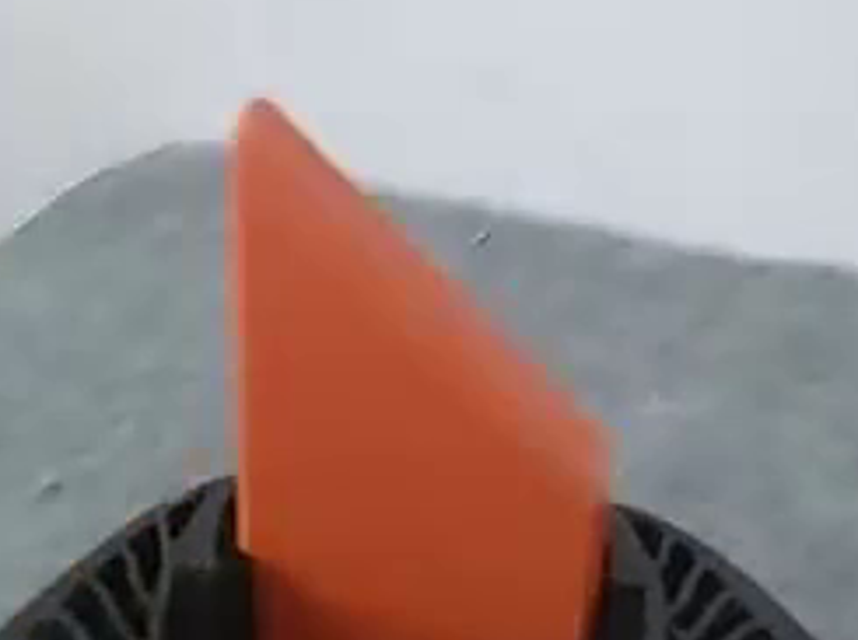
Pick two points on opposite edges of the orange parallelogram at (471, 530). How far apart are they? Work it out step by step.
Real span ≈ 2.8 cm
Edge pixels: (244, 538), (604, 526)
Span in the image = √((604 - 244)² + (538 - 526)²) = 360 px
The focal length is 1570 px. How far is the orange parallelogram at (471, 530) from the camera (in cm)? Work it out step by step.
Distance from the camera = focal length · real span / span in the image = 1570 · 2.8 / 360 = 12.2 cm
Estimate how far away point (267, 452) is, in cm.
11.8
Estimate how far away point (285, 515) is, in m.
0.120
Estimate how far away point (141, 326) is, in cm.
59.6
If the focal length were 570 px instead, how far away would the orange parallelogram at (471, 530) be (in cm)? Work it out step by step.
Distance from the camera = focal length · real span / span in the image = 570 · 2.8 / 360 = 4.4 cm
